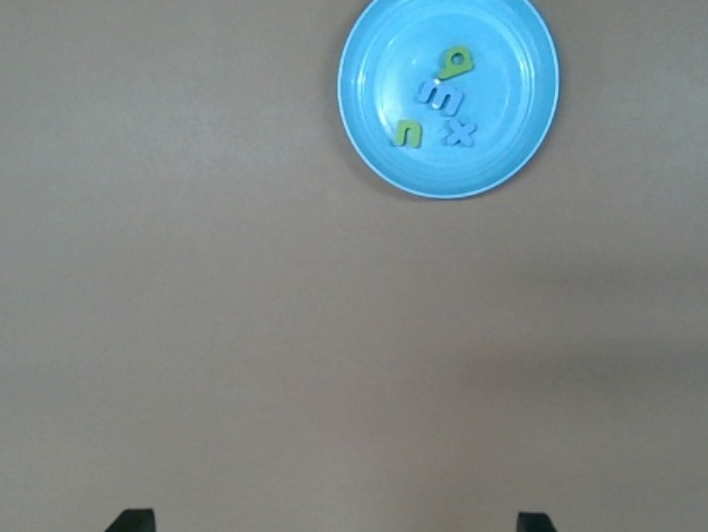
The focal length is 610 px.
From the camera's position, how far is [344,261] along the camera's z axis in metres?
0.615

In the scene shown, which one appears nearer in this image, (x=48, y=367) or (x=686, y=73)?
(x=686, y=73)

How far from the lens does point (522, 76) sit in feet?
1.873

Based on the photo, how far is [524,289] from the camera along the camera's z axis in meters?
0.604

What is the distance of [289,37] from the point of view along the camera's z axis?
0.593 m

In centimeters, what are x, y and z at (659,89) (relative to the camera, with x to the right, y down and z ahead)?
(28.6, -16.4, 57.3)

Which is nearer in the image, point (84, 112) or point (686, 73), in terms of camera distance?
point (686, 73)

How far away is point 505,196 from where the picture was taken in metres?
0.595

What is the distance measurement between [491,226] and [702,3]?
0.273 metres

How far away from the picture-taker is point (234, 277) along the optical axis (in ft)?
2.052

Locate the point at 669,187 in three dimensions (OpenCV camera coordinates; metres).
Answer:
(0.303, -0.075, 0.582)

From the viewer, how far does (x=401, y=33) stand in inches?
22.65

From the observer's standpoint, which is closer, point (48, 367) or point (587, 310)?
point (587, 310)

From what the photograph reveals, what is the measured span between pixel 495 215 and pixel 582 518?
339mm

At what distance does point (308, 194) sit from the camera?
610 mm

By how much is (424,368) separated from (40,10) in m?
0.508

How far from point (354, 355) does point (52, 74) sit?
15.84 inches

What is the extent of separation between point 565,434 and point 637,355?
0.359ft

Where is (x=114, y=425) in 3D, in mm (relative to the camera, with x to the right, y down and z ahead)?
(-259, 173, 656)

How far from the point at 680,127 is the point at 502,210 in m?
0.182

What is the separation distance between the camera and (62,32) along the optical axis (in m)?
0.609
